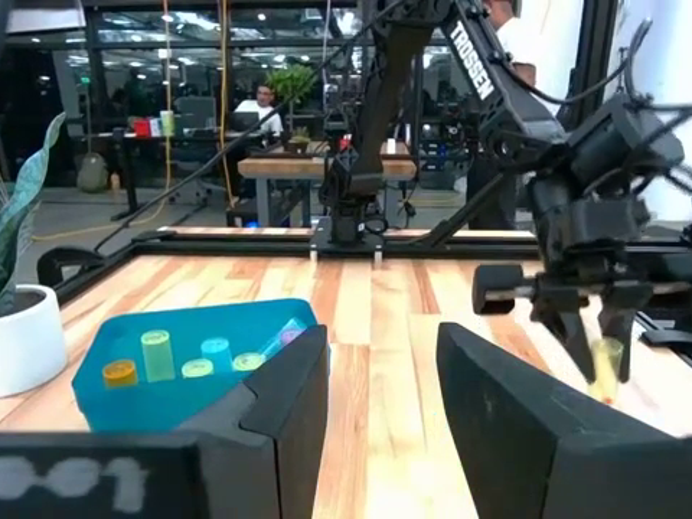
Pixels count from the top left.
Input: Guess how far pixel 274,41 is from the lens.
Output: 163 in.
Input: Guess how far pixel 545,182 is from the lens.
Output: 17 in.
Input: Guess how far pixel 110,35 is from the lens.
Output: 160 in.
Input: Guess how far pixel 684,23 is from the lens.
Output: 131 in.
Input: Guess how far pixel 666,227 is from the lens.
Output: 143 in.
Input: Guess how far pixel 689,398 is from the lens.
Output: 16 in.
